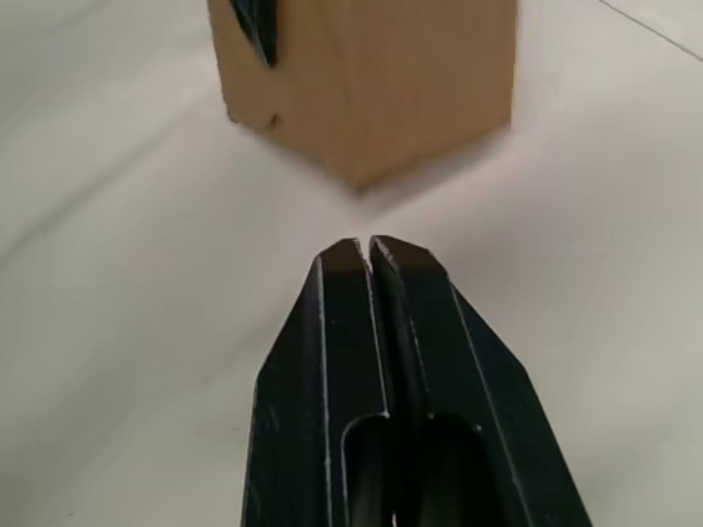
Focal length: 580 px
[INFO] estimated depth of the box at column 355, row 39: 16 centimeters
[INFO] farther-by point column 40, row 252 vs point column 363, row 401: 15 centimeters
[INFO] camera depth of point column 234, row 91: 21 centimeters
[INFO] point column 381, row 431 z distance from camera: 6 centimeters
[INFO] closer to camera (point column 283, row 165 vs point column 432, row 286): point column 432, row 286
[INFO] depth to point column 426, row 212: 21 centimeters
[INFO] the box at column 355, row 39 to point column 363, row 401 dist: 12 centimeters
